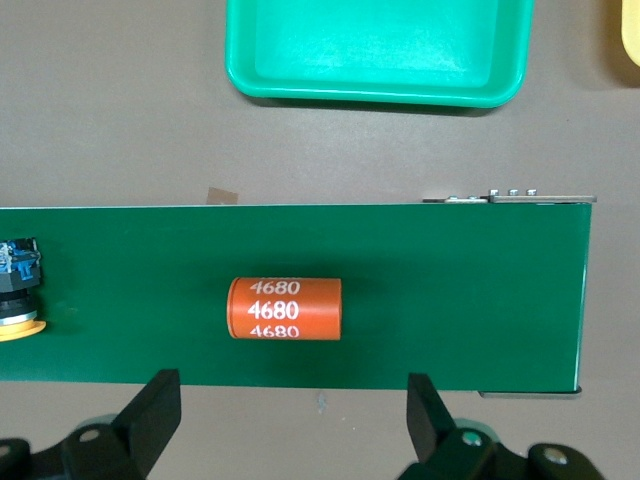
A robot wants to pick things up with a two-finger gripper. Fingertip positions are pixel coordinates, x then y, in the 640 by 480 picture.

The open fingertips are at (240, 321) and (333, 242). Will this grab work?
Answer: No

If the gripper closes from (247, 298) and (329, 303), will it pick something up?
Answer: No

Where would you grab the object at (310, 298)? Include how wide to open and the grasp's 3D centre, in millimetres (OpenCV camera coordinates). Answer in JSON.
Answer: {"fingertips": [[286, 260], [289, 340]], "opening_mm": 60, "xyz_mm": [-25, 43, 281]}

